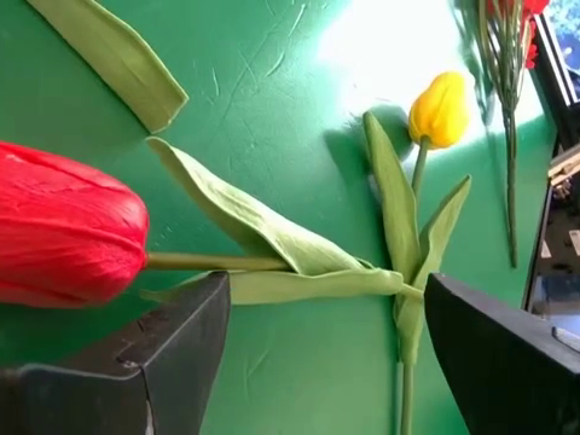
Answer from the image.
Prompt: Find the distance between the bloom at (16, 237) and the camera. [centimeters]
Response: 7.4

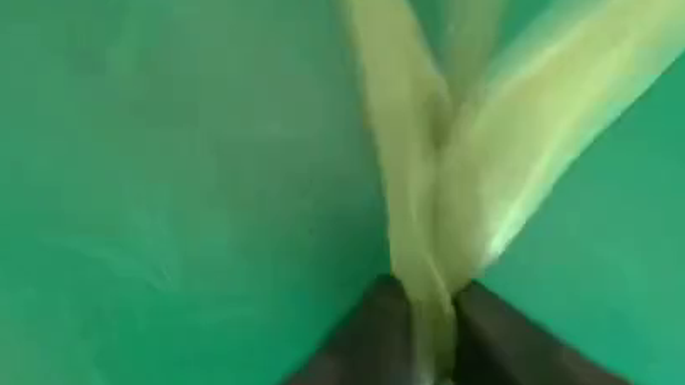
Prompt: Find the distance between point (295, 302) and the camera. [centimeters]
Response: 11.4

